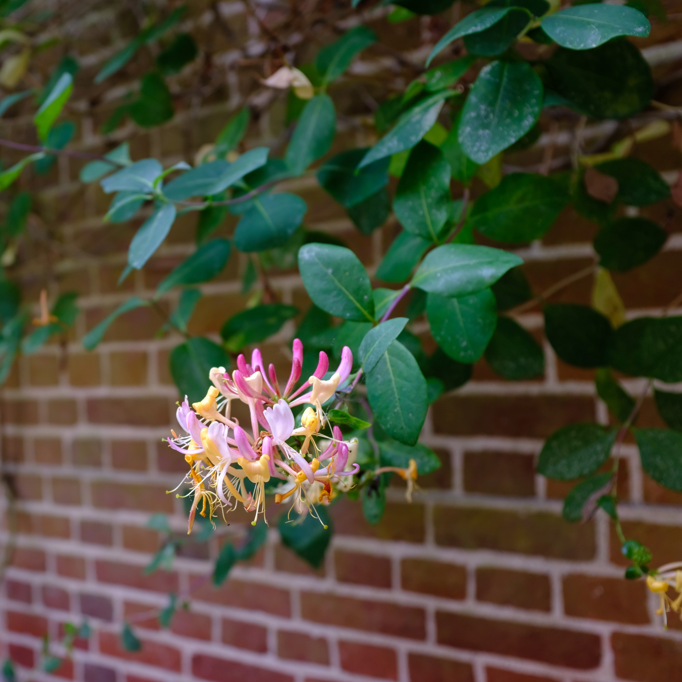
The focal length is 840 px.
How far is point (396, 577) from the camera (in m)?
0.71
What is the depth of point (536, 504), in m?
0.65
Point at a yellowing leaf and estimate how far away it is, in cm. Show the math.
Pixel: (607, 298)
Edges: (597, 270), (618, 326)
Span in pixels = √((618 - 597)² + (326 - 270)²) = 60 px
Actual span ≈ 4.0 cm
Distance from the camera = focal length · actual span / span in pixels = 840 · 4.0 / 60 = 56.0 cm
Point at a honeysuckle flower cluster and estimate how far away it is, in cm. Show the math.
Pixel: (265, 439)
Edges: (179, 486), (349, 373)
Span in pixels = √((349 - 179)² + (486 - 373)²) = 204 px
Actual span ≈ 9.4 cm
Distance from the camera = focal length · actual span / span in pixels = 840 · 9.4 / 204 = 38.7 cm
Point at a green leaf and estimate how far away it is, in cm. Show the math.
Pixel: (463, 268)
Edges: (412, 278), (520, 259)
Span in pixels = √((520 - 412)² + (278 - 259)²) = 110 px
Actual span ≈ 5.4 cm
Distance from the camera = focal length · actual span / span in pixels = 840 · 5.4 / 110 = 41.2 cm
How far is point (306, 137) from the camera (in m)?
0.54
